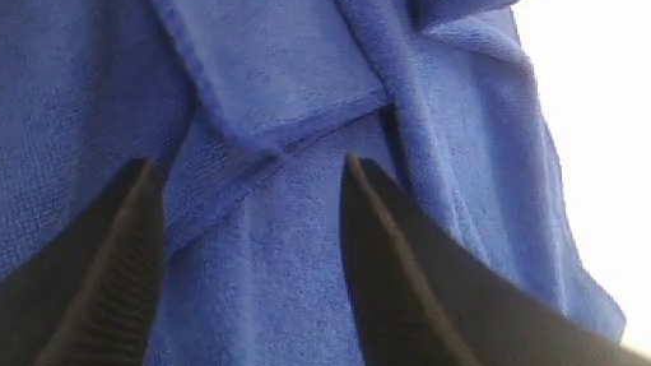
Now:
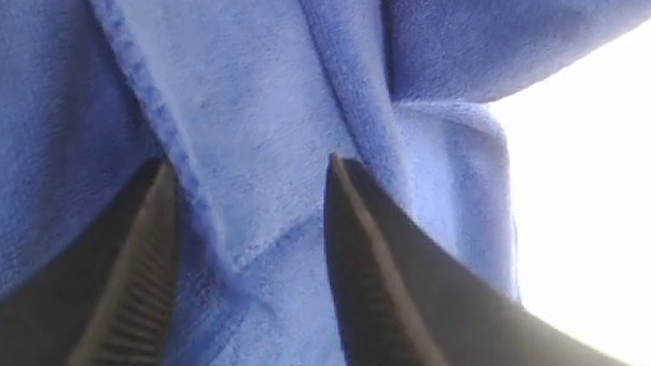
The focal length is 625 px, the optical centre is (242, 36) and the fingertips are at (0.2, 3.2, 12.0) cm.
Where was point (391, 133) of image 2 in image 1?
[399, 48]
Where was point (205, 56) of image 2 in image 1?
out of view
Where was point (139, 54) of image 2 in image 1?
out of view
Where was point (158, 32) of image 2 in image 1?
out of view
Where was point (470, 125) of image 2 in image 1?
[494, 55]
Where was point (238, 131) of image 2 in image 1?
[253, 40]
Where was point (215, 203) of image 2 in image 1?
[234, 92]
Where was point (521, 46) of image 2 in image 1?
out of view
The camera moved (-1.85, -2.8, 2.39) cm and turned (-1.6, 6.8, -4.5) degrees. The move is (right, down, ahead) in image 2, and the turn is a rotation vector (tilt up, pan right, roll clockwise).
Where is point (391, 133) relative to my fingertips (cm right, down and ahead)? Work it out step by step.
Match in image 1: (399, 48)
Lens distortion: small
Without the rotation = (399, 48) rotated by (1.6, -6.8, 4.5) degrees = (321, 40)
Shift in y = 40 - 133 = -93 px
Pixels from centre = 40 - 36 = 4 px
Depth = (focal length * move down - pixels from centre * move ahead) / shift = (625 * (-2.8) - 4 * 2.39) / (-93) = (-1750 - 9.56) / (-93) = -1759.56 / (-93) = 18.9 cm
Right of the camera = (x - centre x) * depth / focal length = (391 - 242) * 18.9 / 625 = 4.5 cm
Down from the camera = (y - centre y) * depth / focal length = (133 - 36) * 18.9 / 625 = 2.9 cm
From the fingertips = (right, down, depth) - fingertips = (4.5, 2.9, 18.9) - (0.2, 3.2, 12.0) = (4.3, -0.3, 6.9) cm
Between the fingers? no
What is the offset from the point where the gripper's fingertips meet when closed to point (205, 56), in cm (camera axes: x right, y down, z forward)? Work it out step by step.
Match in image 1: out of view, so can't triangulate
Depth by eye ≈ 15.1 cm
Right of the camera = (x - centre x) * depth / focal length = (205 - 242) * 15.1 / 625 = -0.9 cm
Down from the camera = (y - centre y) * depth / focal length = (56 - 36) * 15.1 / 625 = 0.5 cm
From the fingertips = (right, down, depth) - fingertips = (-0.9, 0.5, 15.1) - (0.2, 3.2, 12.0) = (-1.1, -2.7, 3.1) cm
Between the fingers? no
